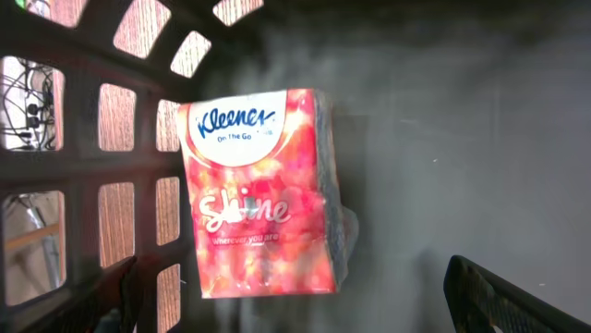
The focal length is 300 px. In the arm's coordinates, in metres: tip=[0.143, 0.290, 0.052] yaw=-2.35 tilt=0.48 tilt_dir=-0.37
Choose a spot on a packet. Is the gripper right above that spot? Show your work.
Packet: pixel (275, 234)
Where the gripper would land: (294, 271)
Gap right in the image ≈ -0.006 m
Gap up in the image ≈ 0.011 m
Image right, in the arm's axes = (cos(yaw), sin(yaw)) = (cos(-2.35), sin(-2.35)) = (-0.703, -0.711)
Image up, in the arm's axes = (-sin(yaw), cos(yaw)) = (0.711, -0.703)
Move = gap right × image right + gap up × image up = -0.006 × (-0.703, -0.711) + 0.011 × (0.711, -0.703) = (0.012, -0.003) m
New position = tip + move = (0.143, 0.290) + (0.012, -0.003) = (0.155, 0.287) m
Length of the move = √(0.012² + (-0.003)²) = 0.012 m
Lined up (within 0.02 m)? 0.012 < 0.02, so yes
